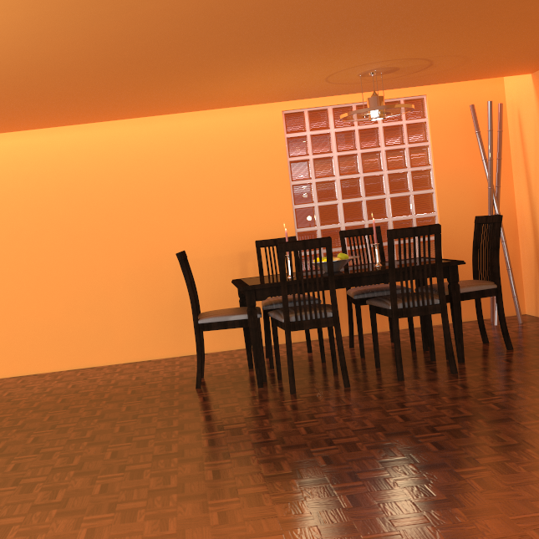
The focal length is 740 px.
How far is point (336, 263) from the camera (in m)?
4.397
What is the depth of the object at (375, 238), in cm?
443.8
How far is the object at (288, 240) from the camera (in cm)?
433.7
